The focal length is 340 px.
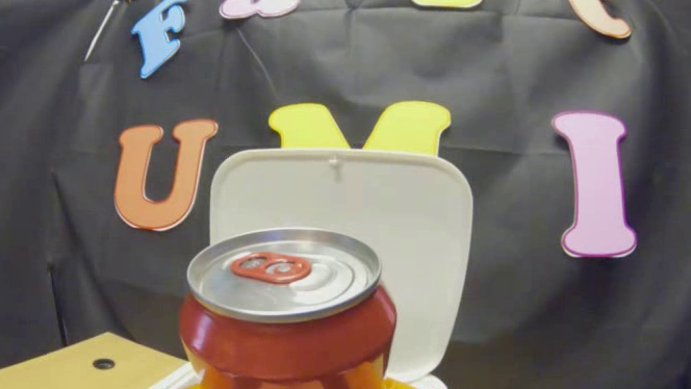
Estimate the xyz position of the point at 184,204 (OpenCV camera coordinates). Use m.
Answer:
(-0.364, 0.019, 0.695)

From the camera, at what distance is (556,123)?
537 mm

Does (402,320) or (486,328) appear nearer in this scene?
(402,320)

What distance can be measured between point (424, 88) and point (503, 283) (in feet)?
1.436

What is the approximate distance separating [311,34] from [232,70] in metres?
0.212

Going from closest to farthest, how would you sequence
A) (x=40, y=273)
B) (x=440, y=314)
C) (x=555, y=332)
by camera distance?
(x=440, y=314), (x=555, y=332), (x=40, y=273)

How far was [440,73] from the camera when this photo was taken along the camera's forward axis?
2.028 feet

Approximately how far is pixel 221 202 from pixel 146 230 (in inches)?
23.68

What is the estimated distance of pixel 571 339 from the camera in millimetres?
486

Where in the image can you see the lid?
[360, 232]

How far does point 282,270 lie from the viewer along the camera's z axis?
0.090 m

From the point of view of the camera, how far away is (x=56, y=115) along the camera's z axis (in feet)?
2.417

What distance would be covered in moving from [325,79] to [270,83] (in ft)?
0.417

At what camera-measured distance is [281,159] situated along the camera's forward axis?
24.7 centimetres

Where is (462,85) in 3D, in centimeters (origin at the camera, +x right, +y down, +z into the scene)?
(23.8, -24.9, 60.5)

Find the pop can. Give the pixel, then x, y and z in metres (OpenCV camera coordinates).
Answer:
(283, 355), at (-0.014, 0.044, 0.070)

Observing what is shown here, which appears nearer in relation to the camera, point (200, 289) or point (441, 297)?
point (200, 289)

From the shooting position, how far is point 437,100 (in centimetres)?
61.0

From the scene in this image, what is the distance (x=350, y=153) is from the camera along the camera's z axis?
24.1cm
